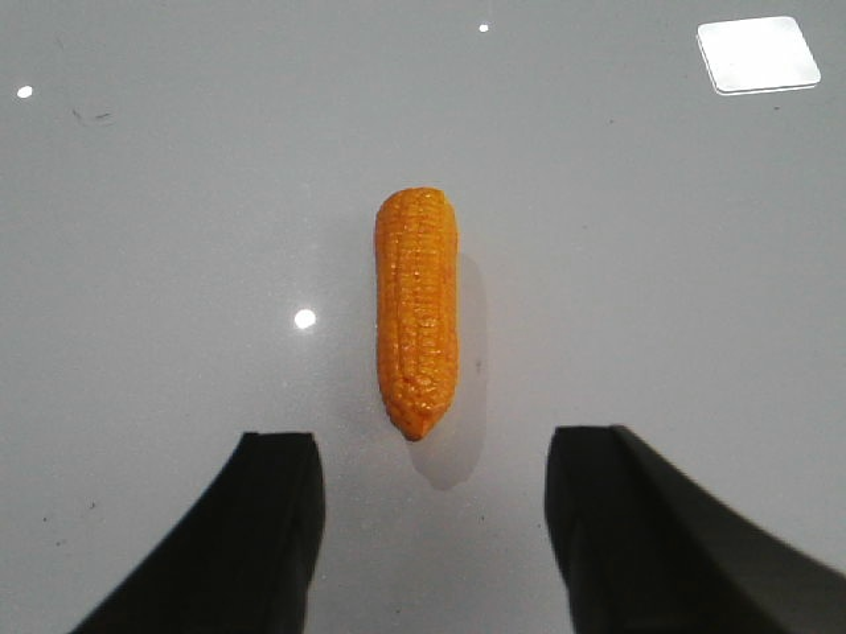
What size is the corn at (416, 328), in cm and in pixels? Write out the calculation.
Actual size: about 12.8 cm
Opposite edges: (415, 189), (418, 439)
Apparent size = sqrt((418 - 415)^2 + (439 - 189)^2) = 250 px
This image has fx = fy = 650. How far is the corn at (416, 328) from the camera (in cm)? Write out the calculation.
Depth = focal length * actual size / apparent size = 650 * 12.8 / 250 = 33.3 cm
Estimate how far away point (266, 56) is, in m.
0.478
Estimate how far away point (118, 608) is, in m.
0.074
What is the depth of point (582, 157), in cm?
39.8
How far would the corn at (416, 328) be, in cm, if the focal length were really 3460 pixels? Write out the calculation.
Depth = focal length * actual size / apparent size = 3460 * 12.8 / 250 = 177.2 cm
